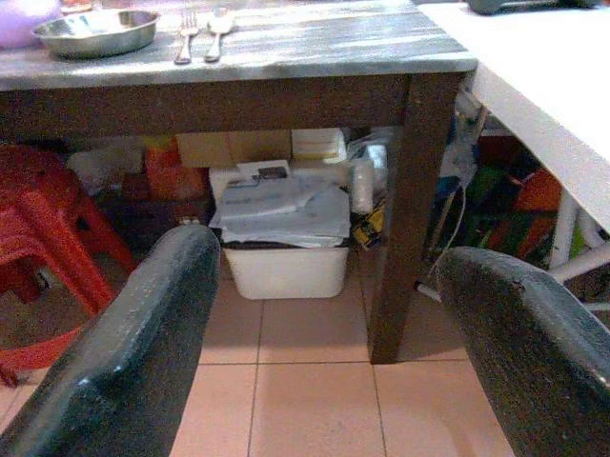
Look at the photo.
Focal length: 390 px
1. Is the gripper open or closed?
The gripper is open.
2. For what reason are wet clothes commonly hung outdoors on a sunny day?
They are hung outdoors so that the sun and moving air can dry them.
3. Which one's further back, the spot at pixel 391,217 or the spot at pixel 146,149?
The spot at pixel 146,149, it's more distant.
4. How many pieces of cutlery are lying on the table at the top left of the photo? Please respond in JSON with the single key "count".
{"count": 2}
5. Estimate depth: the spot at pixel 118,238.
I'd say 1020 millimetres.
6. What distance separates the spot at pixel 406,65 from the camera?
The depth is 432 millimetres.
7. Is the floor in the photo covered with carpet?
No, the floor is covered with tiles.
8. Camera distance of the white bin seen at 287,268?
I'd say 989 millimetres.
